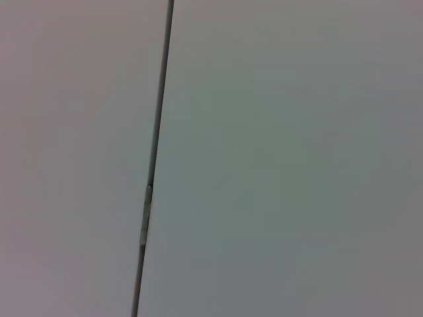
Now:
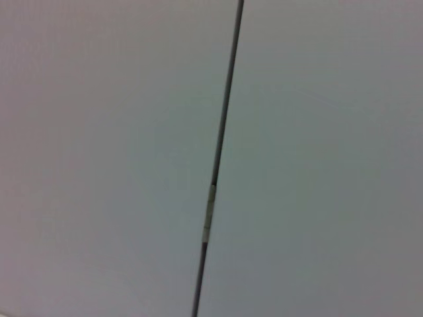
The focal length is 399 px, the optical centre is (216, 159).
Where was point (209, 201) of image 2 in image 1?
[146, 202]
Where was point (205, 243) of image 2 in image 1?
[143, 245]
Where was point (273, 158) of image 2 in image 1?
[208, 157]
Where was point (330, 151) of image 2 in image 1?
[263, 149]
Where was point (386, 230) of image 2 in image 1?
[318, 226]
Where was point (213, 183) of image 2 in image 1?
[150, 184]
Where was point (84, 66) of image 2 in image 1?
[12, 64]
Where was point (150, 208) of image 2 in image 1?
[85, 211]
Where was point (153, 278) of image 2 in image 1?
[91, 283]
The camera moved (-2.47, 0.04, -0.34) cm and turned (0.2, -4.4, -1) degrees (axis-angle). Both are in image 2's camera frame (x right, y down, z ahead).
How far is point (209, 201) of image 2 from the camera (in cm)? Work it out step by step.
Match in image 1: (146, 202)
Lens distortion: small
Without the rotation = (146, 202) rotated by (-0.2, 4.4, 1) degrees = (176, 202)
Shift in x = 176 - 209 = -33 px
Pixels from centre = 176 - 216 = -40 px
Depth = (focal length * move right - pixels from centre * move ahead) / shift = (399 * (-2.47) - (-40) * (-0.34)) / (-33) = (-985.53 - 13.6) / (-33) = -999.13 / (-33) = 30.3 cm
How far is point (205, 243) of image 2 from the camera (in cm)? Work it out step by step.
Match in image 1: (143, 245)
Lens distortion: small
Without the rotation = (143, 245) rotated by (-0.2, 4.4, 1) degrees = (173, 244)
Shift in x = 173 - 205 = -32 px
Pixels from centre = 173 - 216 = -43 px
Depth = (focal length * move right - pixels from centre * move ahead) / shift = (399 * (-2.47) - (-43) * (-0.34)) / (-32) = (-985.53 - 14.62) / (-32) = -1000.15 / (-32) = 31.3 cm
